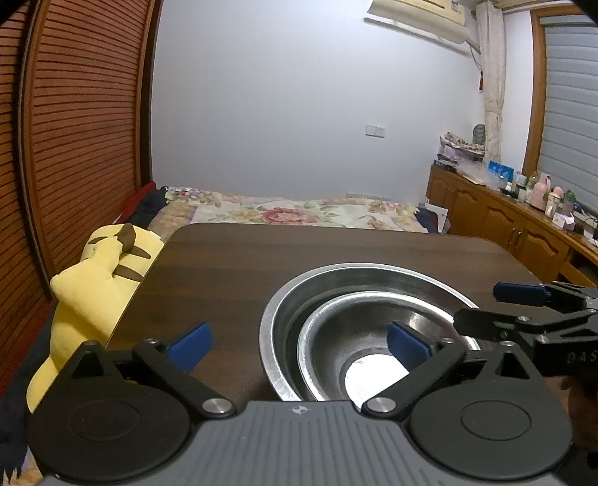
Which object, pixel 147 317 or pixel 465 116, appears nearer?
pixel 147 317

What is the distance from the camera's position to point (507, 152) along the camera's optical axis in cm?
168.2

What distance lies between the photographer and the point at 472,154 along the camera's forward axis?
1.906 m

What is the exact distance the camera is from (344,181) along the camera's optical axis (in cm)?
227.4

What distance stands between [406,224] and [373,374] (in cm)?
131.9

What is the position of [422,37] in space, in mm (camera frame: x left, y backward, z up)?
(-1044, -1663, 1928)

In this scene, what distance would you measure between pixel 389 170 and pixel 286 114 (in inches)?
39.26

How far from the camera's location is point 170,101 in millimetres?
1784

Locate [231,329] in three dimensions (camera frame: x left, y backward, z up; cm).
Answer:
(6.9, -26.1, -6.9)

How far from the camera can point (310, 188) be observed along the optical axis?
89.80 inches

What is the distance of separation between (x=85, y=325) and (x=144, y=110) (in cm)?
110.1

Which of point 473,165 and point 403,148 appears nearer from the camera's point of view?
point 473,165

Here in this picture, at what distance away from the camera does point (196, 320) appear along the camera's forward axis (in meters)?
0.265

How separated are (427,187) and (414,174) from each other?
189mm

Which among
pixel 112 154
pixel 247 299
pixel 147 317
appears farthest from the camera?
pixel 112 154

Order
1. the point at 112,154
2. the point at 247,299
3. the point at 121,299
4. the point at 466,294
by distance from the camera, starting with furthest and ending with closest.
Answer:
the point at 112,154
the point at 121,299
the point at 466,294
the point at 247,299

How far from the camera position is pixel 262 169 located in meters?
2.157

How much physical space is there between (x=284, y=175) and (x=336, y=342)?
2150 mm

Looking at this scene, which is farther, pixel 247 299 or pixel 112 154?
pixel 112 154

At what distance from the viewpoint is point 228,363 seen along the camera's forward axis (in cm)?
22.3

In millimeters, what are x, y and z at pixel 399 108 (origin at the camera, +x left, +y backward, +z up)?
(-822, -1990, 1272)

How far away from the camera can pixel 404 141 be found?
7.000ft

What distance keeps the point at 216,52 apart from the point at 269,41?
0.418 metres
